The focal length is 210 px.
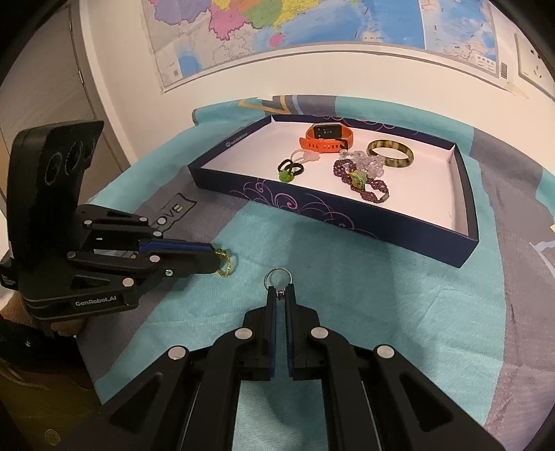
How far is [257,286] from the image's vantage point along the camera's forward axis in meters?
0.146

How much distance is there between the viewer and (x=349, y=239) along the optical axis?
0.518 feet

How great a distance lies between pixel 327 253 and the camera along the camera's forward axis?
0.505 ft

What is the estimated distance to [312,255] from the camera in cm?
15.5

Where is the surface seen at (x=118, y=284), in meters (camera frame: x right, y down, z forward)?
(-0.088, 0.025, 0.091)

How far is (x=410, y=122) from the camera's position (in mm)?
262

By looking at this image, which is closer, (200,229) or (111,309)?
(111,309)

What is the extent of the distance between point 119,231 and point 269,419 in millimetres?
162

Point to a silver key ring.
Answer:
[277, 275]

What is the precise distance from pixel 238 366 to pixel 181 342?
8.2 cm

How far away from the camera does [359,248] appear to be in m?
0.150

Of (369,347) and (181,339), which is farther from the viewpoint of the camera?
(181,339)

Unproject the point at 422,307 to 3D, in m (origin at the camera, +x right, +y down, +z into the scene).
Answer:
(0.093, 0.043, 0.110)

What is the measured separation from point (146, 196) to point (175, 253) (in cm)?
20.8

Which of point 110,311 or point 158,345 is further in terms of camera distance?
point 158,345

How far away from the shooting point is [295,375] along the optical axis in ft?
0.221

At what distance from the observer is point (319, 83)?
321 millimetres

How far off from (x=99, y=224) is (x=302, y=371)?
0.171 meters
